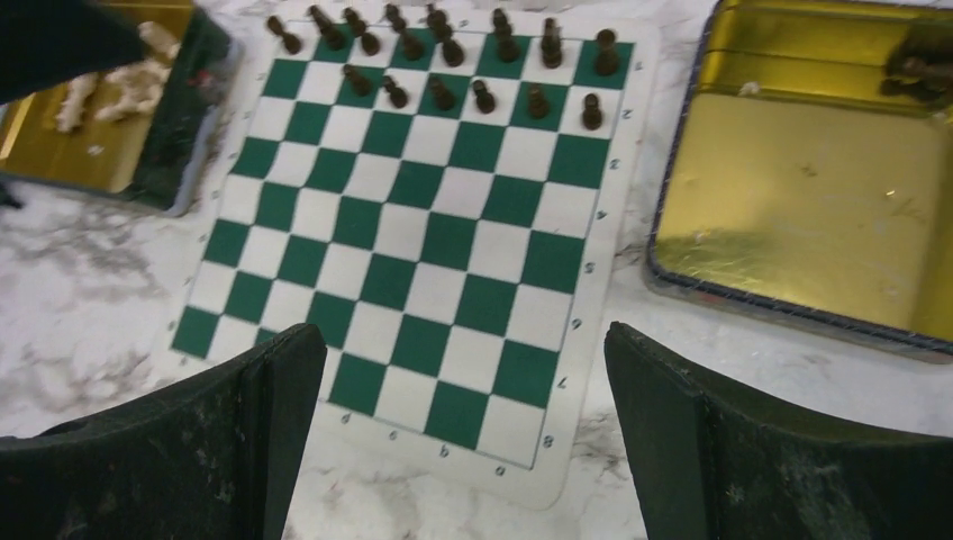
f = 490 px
### Sideways move to line up with the gold tray at (802, 236), please.
1: left: 0.198 m 2: right: 0.198 m
2: right: 0.198 m

### How far away along the pointing direction is the gold tray at (802, 236) from the gripper fingertips?
1: 0.219 m 2: 0.119 m
2: 0.119 m

### Test item: indicate whether the board at (415, 230) is located left or right of the gripper.
1: right 2: left
2: left

### Give the lateral move that would center the gripper on the dark turned pawn at (590, 101).
1: right: 0.077 m 2: left: 0.077 m
1: right: 0.077 m

### how far is the board at (415, 230) in front of gripper along the direction its pointing
1: 0.168 m 2: 0.273 m
1: 0.168 m

### How far in front of the tool tip does the dark turned pawn at (590, 101) sit along the gripper's axis, ignoring sideways offset?
1: 0.202 m 2: 0.829 m 3: 1.681 m 4: 0.409 m
1: 0.202 m

